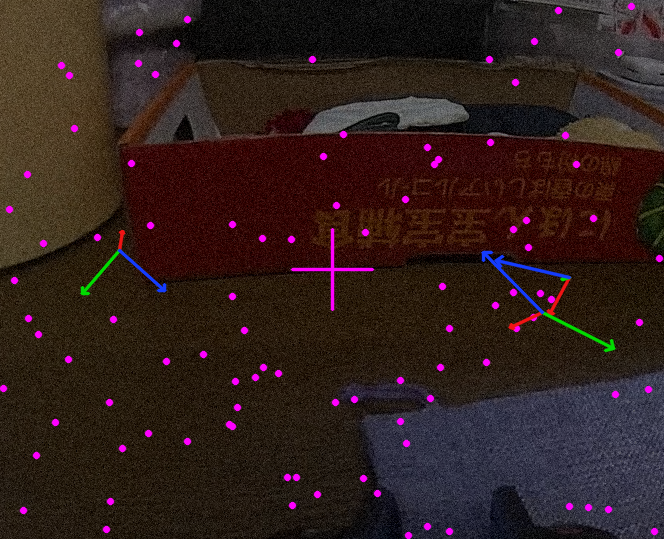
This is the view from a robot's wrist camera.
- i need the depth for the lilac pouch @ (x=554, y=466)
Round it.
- Approximately 7 inches.
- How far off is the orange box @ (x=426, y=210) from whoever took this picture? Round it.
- Depth: 11 inches.
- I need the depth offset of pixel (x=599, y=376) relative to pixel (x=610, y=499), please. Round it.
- 2 inches, approximately.
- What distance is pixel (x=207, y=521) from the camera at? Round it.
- The camera is 6 inches from pixel (x=207, y=521).
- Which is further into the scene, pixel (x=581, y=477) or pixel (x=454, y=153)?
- Pixel (x=454, y=153) is deeper.
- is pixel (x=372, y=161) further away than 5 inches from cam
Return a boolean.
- true
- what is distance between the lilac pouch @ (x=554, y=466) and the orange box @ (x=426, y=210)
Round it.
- Around 5 inches.
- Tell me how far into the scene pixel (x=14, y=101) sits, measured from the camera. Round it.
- 11 inches from the camera.
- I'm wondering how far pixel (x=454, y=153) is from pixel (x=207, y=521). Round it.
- Best guess: 7 inches.
